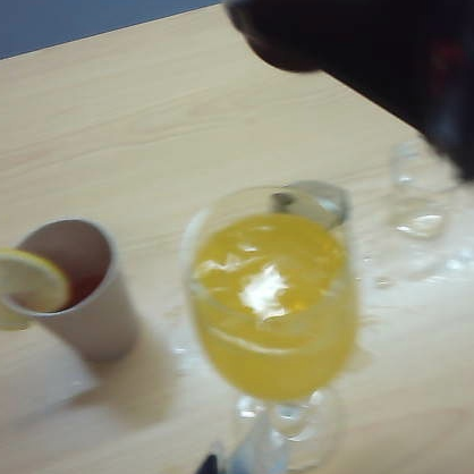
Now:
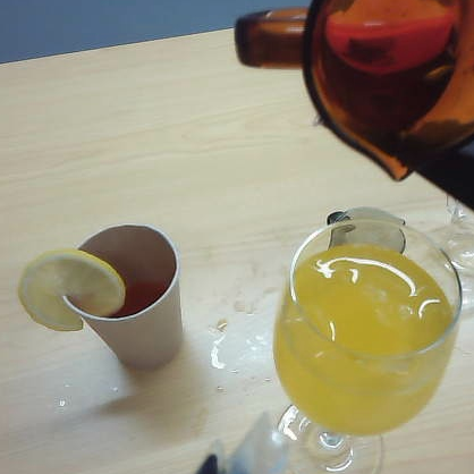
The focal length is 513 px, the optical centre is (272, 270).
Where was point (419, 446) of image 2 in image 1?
[375, 408]
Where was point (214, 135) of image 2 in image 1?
[162, 123]
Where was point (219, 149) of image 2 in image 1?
[167, 137]
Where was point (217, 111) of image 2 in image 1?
[163, 99]
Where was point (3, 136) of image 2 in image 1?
out of view
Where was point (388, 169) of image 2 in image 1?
moved
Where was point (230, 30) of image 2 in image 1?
[173, 16]
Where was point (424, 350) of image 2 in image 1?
[323, 311]
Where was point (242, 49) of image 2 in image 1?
moved
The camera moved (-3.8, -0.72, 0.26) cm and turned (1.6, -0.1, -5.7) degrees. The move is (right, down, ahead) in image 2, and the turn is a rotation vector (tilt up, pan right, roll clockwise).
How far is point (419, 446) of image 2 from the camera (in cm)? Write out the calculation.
In image 1: (375, 408)
Lens distortion: small
Without the rotation = (375, 408) rotated by (-1.6, 0.1, 5.7) degrees = (362, 433)
Shift in x = 362 - 419 = -57 px
Pixels from centre = 362 - 272 = 90 px
Depth = (focal length · move right - pixels from centre · move ahead) / shift = (513 · (-3.8) - 90 · 0.26) / (-57) = (-1949.4 - 23.4) / (-57) = -1972.8 / (-57) = 34.6 cm
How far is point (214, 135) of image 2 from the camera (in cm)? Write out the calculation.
In image 1: (162, 123)
Lens distortion: small
Without the rotation = (162, 123) rotated by (-1.6, 0.1, 5.7) degrees = (178, 128)
Shift in x = 178 - 214 = -36 px
Pixels from centre = 178 - 272 = -94 px
Depth = (focal length · move right - pixels from centre · move ahead) / shift = (513 · (-3.8) - (-94) · 0.26) / (-36) = (-1949.4 - (-24.44)) / (-36) = -1924.96 / (-36) = 53.5 cm
